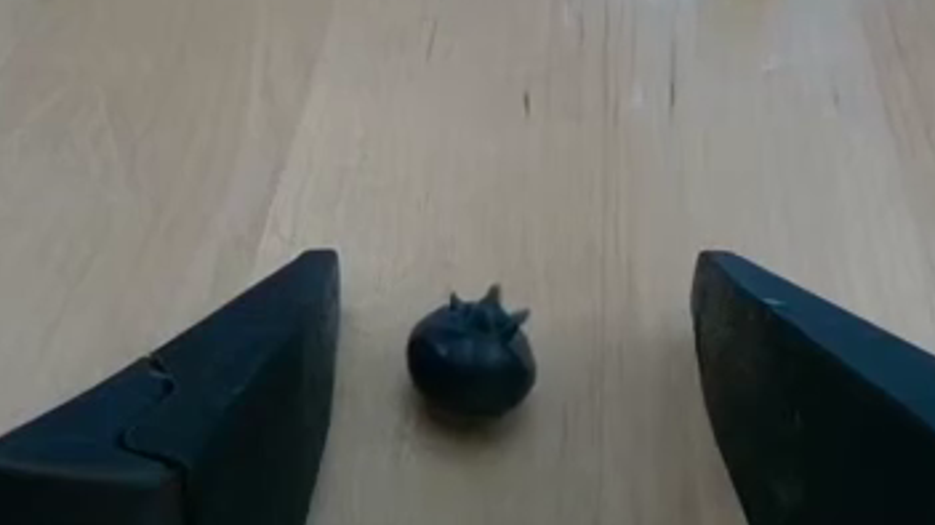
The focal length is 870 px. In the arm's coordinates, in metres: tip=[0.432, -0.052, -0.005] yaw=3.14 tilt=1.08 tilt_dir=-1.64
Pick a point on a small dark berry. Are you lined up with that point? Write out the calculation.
Small dark berry: pixel (472, 358)
Spot straight below the gripper: (502, 299)
Error right in the picture ≈ -0.005 m
Error up in the picture ≈ -0.010 m
Picture right, in the arm's axes = (cos(yaw), sin(yaw)) = (cos(3.14), sin(3.14)) = (-1.000, 0.002)
Picture up, in the arm's axes = (-sin(yaw), cos(yaw)) = (-0.002, -1.000)
Move = error right × picture right + error up × picture up = -0.005 × (-1.000, 0.002) + (-0.010) × (-0.002, -1.000) = (0.005, 0.010) m
New position = tip + move = (0.432, -0.052) + (0.005, 0.010) = (0.437, -0.042) m
Distance to move = √(0.005² + 0.010²) = 0.011 m
Lined up (within 0.02 m)? 0.011 < 0.02, so yes
